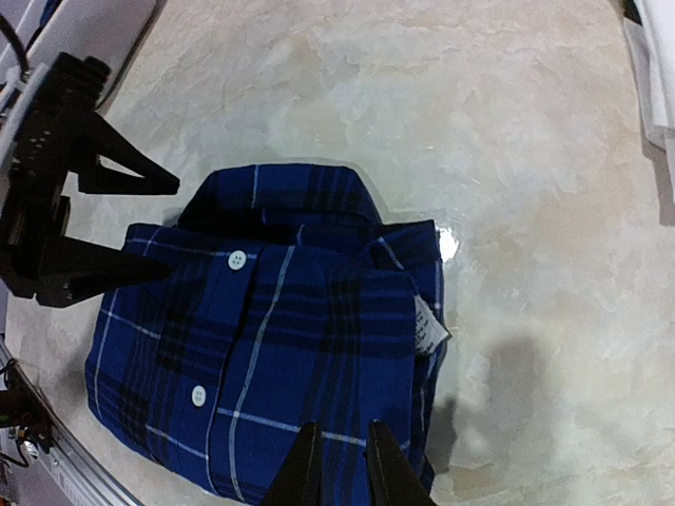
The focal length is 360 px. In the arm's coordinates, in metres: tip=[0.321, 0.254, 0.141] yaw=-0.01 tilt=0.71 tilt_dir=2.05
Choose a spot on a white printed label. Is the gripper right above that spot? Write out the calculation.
White printed label: at (429, 332)
Where the gripper would land: (397, 390)
Offset right in the image ≈ 0.011 m
Offset up in the image ≈ 0.024 m
Image right, in the arm's axes = (cos(yaw), sin(yaw)) = (cos(-0.01), sin(-0.01)) = (1.000, -0.010)
Image up, in the arm's axes = (-sin(yaw), cos(yaw)) = (0.010, 1.000)
Move = offset right × image right + offset up × image up = 0.011 × (1.000, -0.010) + 0.024 × (0.010, 1.000) = (0.011, 0.024) m
Goal = tip + move = (0.321, 0.254) + (0.011, 0.024) = (0.332, 0.278) m
Length of the move = √(0.011² + 0.024²) = 0.026 m
Lined up (within 0.02 m)? 0.026 ≥ 0.02, so no
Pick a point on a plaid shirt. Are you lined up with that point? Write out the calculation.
Plaid shirt: at (291, 337)
Where the gripper would land: (397, 390)
Offset right in the image ≈ -0.062 m
Offset up in the image ≈ 0.023 m
Image right, in the arm's axes = (cos(yaw), sin(yaw)) = (cos(-0.01), sin(-0.01)) = (1.000, -0.010)
Image up, in the arm's axes = (-sin(yaw), cos(yaw)) = (0.010, 1.000)
Move = offset right × image right + offset up × image up = -0.062 × (1.000, -0.010) + 0.023 × (0.010, 1.000) = (-0.062, 0.024) m
Goal = tip + move = (0.321, 0.254) + (-0.062, 0.024) = (0.259, 0.278) m
Length of the move = √((-0.062)² + 0.024²) = 0.066 m
Lined up (within 0.02 m)? 0.066 ≥ 0.02, so no
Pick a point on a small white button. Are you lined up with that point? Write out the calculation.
Small white button: at (237, 258)
Where the gripper would land: (397, 390)
Offset right in the image ≈ -0.103 m
Offset up in the image ≈ 0.071 m
Image right, in the arm's axes = (cos(yaw), sin(yaw)) = (cos(-0.01), sin(-0.01)) = (1.000, -0.010)
Image up, in the arm's axes = (-sin(yaw), cos(yaw)) = (0.010, 1.000)
Move = offset right × image right + offset up × image up = -0.103 × (1.000, -0.010) + 0.071 × (0.010, 1.000) = (-0.102, 0.072) m
Goal = tip + move = (0.321, 0.254) + (-0.102, 0.072) = (0.219, 0.326) m
Length of the move = √((-0.102)² + 0.072²) = 0.125 m
Lined up (within 0.02 m)? 0.125 ≥ 0.02, so no
